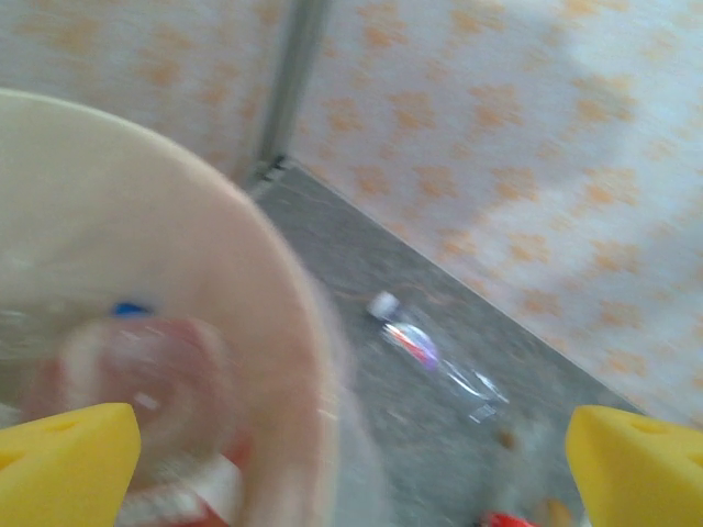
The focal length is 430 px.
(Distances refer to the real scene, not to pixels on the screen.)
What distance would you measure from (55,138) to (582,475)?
0.24 m

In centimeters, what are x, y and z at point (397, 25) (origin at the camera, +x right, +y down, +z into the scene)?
(5.1, -24.0, 43.2)

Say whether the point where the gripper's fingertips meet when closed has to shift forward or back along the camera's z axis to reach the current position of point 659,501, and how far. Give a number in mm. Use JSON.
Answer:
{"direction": "back", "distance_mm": 26}

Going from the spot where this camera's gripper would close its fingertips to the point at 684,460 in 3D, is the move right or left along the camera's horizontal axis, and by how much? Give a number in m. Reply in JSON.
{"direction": "right", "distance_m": 0.051}

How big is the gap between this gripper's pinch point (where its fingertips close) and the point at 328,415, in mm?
69

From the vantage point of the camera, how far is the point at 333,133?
0.56 metres

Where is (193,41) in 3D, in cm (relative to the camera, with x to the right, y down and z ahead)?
(-12.3, -18.0, 34.6)

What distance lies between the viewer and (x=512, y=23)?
381 millimetres

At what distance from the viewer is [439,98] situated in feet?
1.51

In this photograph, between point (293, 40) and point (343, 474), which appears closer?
point (343, 474)

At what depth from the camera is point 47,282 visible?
0.29 m

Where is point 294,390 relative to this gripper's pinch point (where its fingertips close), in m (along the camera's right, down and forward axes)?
(-0.022, 0.017, 0.085)

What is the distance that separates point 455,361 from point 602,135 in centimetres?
29.8

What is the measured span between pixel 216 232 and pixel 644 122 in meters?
0.39

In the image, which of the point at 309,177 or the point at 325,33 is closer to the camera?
the point at 325,33

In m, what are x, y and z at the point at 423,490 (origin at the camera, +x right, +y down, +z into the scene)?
(0.082, 0.239, 0.454)

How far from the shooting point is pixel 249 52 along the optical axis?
43.3 cm

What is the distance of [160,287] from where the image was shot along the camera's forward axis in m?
0.29

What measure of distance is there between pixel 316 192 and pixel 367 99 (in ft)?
0.48

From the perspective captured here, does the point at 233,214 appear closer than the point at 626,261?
Yes

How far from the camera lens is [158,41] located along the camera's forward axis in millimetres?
311

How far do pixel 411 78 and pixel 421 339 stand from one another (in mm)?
284

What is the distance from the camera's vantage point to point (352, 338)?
510 millimetres

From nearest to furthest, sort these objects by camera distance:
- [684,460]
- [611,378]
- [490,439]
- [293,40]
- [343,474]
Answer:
[684,460], [343,474], [293,40], [490,439], [611,378]

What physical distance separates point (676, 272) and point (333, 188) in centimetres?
42.0

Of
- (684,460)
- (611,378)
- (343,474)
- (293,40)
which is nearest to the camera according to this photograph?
(684,460)

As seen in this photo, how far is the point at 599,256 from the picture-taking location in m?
0.49
